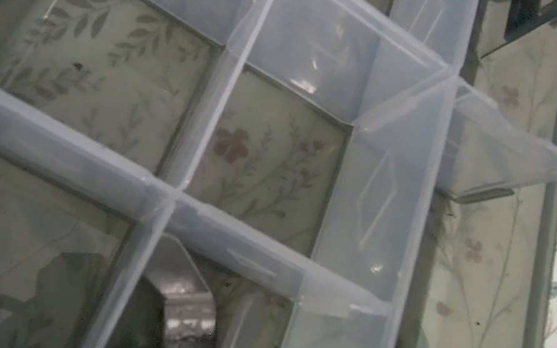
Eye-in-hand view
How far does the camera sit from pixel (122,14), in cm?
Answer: About 15.4 cm
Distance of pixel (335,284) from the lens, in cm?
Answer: About 10.7 cm
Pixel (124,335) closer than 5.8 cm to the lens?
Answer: Nope
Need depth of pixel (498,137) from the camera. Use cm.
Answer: About 15.6 cm
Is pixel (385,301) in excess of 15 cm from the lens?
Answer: Nope
